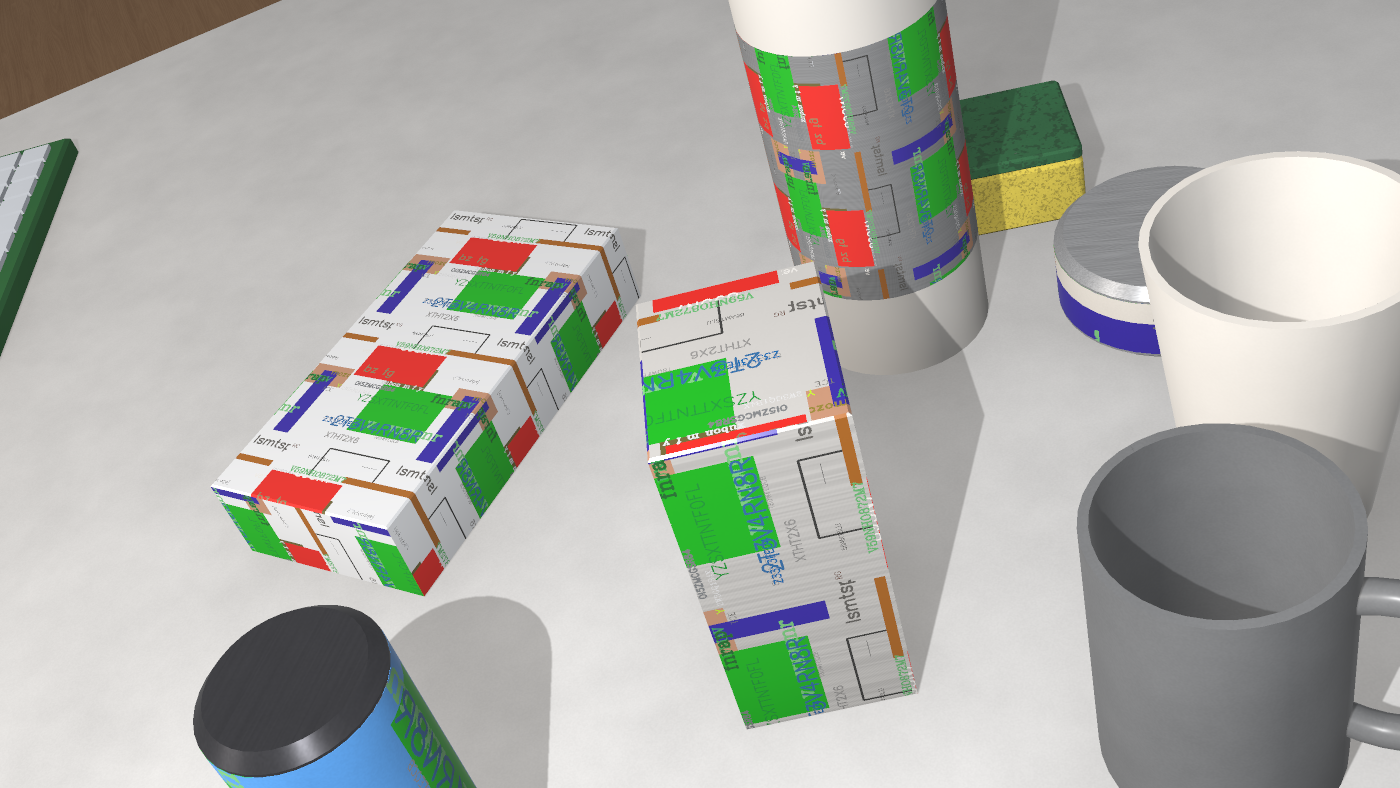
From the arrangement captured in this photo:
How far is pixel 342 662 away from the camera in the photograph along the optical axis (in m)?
0.382

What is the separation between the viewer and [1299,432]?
17.82 inches

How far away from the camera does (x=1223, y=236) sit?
493mm

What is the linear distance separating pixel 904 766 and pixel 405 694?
171mm

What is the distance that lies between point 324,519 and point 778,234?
252 millimetres

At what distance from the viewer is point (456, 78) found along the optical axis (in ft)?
2.922

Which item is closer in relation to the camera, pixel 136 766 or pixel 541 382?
pixel 136 766

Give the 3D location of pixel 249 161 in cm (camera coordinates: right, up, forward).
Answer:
(-26.3, 13.6, 87.6)

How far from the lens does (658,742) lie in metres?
0.506

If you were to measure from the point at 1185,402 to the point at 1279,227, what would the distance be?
69 millimetres

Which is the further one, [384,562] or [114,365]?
[114,365]

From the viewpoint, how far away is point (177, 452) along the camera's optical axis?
687 mm

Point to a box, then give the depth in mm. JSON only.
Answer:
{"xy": [771, 495], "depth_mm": 429}

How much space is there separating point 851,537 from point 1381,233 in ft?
0.636

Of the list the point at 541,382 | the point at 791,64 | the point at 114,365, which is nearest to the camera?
the point at 791,64

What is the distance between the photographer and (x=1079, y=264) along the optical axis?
580 mm

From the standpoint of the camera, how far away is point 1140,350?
1.900 ft

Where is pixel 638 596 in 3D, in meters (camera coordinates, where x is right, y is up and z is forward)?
(-0.023, -0.075, 0.556)
